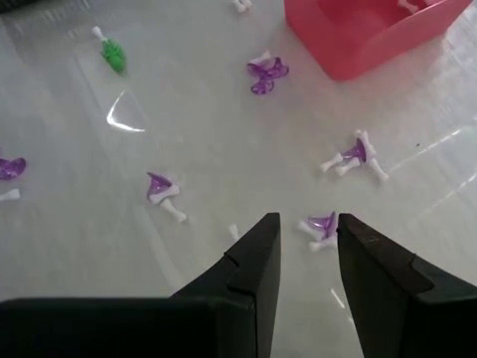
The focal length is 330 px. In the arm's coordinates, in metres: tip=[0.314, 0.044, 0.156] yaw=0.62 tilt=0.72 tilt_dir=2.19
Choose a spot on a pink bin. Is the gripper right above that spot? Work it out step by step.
Pink bin: at (350, 50)
Going straight down, the gripper lands at: (298, 271)
Gap right in the picture: about 0.045 m
Gap up in the picture: about 0.180 m
Picture right, in the arm's axes = (cos(yaw), sin(yaw)) = (cos(0.62), sin(0.62)) = (0.814, 0.581)
Picture up, in the arm's axes = (-sin(yaw), cos(yaw)) = (-0.581, 0.814)
Move = gap right * picture right + gap up * picture up = 0.045 * (0.814, 0.581) + 0.180 * (-0.581, 0.814) = (-0.068, 0.173) m
Target = tip + move = (0.314, 0.044) + (-0.068, 0.173) = (0.246, 0.217) m
Distance to move = sqrt((-0.068)^2 + 0.173^2) = 0.186 m
Lined up (within 0.02 m)? 0.186 >= 0.02, so no
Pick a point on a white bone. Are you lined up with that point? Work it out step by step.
White bone: at (12, 195)
Going straight down, the gripper lands at: (298, 271)
Gap right in the picture: about -0.241 m
Gap up in the picture: about 0.059 m
Picture right, in the arm's axes = (cos(yaw), sin(yaw)) = (cos(0.62), sin(0.62)) = (0.814, 0.581)
Picture up, in the arm's axes = (-sin(yaw), cos(yaw)) = (-0.581, 0.814)
Move = gap right * picture right + gap up * picture up = -0.241 * (0.814, 0.581) + 0.059 * (-0.581, 0.814) = (-0.230, -0.092) m
Target = tip + move = (0.314, 0.044) + (-0.230, -0.092) = (0.084, -0.048) m
Distance to move = sqrt((-0.230)^2 + (-0.092)^2) = 0.248 m
Lined up (within 0.02 m)? 0.248 >= 0.02, so no
